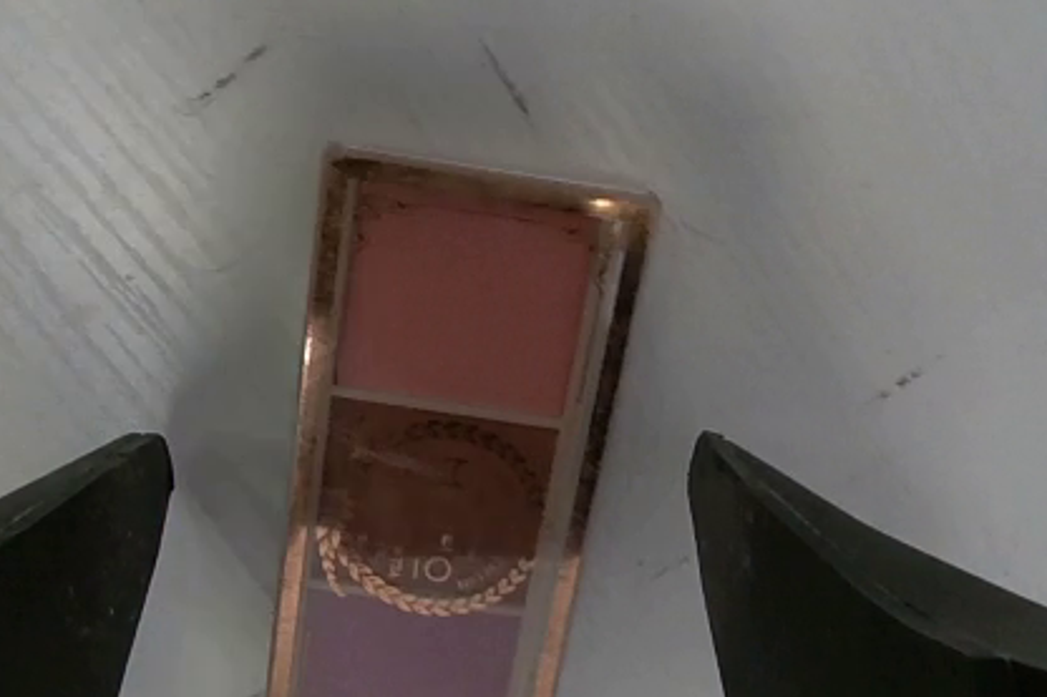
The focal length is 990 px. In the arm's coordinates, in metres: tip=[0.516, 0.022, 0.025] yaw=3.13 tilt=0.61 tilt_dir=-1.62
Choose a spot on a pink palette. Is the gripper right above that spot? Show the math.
Pink palette: at (456, 539)
Where the gripper would land: (427, 459)
Gap right in the picture ≈ 0.004 m
Gap up in the picture ≈ -0.013 m
Picture right, in the arm's axes = (cos(yaw), sin(yaw)) = (cos(3.13), sin(3.13)) = (-1.000, 0.012)
Picture up, in the arm's axes = (-sin(yaw), cos(yaw)) = (-0.012, -1.000)
Move = gap right × picture right + gap up × picture up = 0.004 × (-1.000, 0.012) + (-0.013) × (-0.012, -1.000) = (-0.004, 0.013) m
Goal = tip + move = (0.516, 0.022) + (-0.004, 0.013) = (0.512, 0.035) m
Distance to move = √((-0.004)² + 0.013²) = 0.014 m
Lined up (within 0.02 m)? 0.014 < 0.02, so yes
